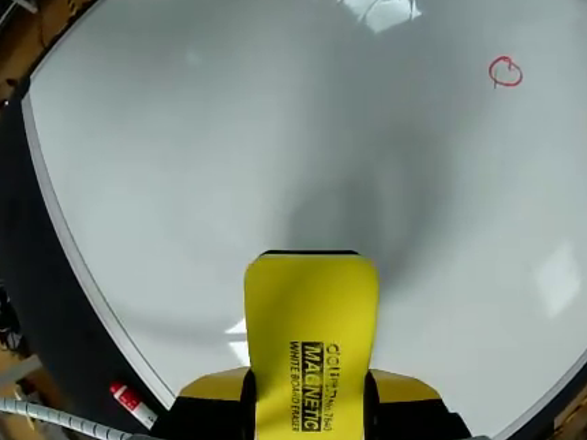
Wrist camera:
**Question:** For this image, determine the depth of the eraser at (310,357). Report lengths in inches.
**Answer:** 3.5 in

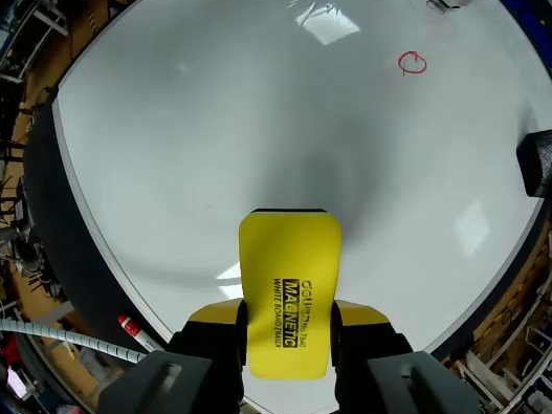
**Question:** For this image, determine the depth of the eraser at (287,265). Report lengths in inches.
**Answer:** 3.6 in

